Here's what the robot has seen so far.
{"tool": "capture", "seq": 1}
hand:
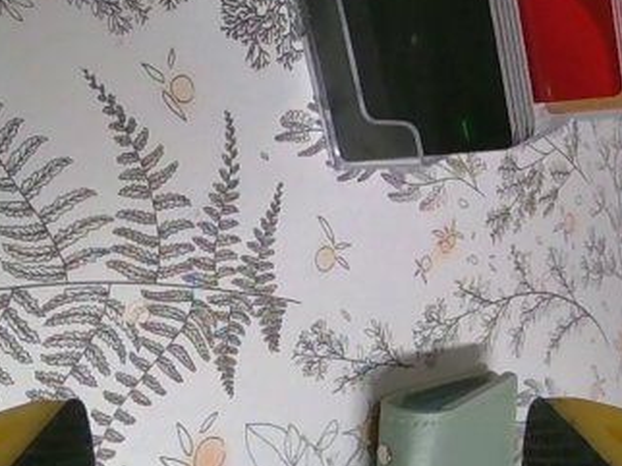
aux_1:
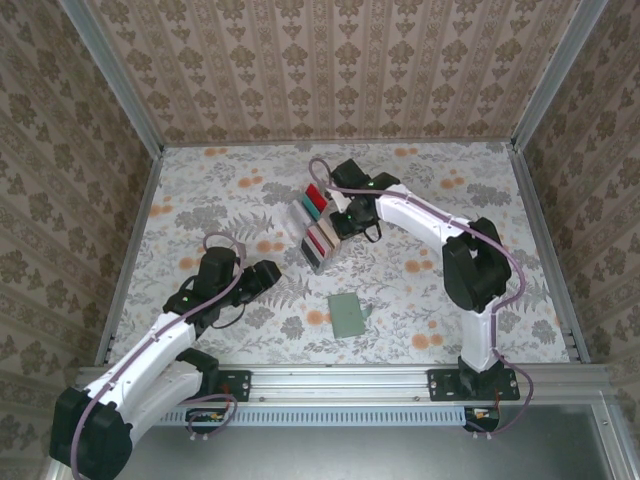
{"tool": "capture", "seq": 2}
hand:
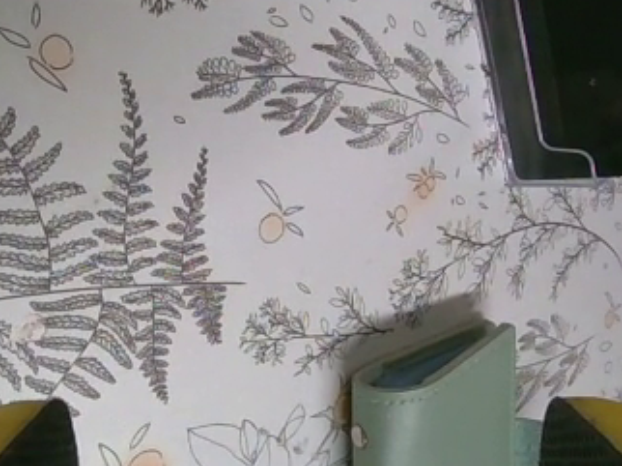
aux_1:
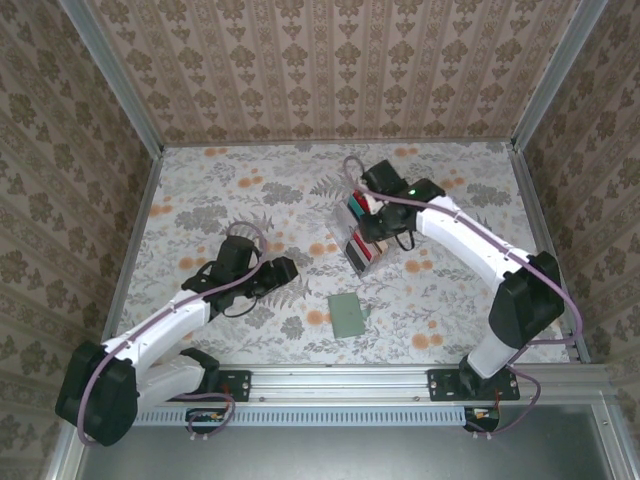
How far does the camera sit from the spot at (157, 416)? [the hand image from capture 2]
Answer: From where the picture was taken, the spot at (157, 416) is about 18 cm away.
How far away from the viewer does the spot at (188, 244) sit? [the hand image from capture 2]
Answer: The camera depth at the spot at (188, 244) is 18 cm.
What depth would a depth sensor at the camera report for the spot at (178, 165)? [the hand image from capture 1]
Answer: The depth of the spot at (178, 165) is 20 cm.
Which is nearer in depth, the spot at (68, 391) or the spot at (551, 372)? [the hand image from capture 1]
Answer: The nearer to the camera, of the spot at (68, 391) and the spot at (551, 372), is the spot at (68, 391).
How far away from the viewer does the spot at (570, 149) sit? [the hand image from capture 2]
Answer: The camera depth at the spot at (570, 149) is 26 cm.
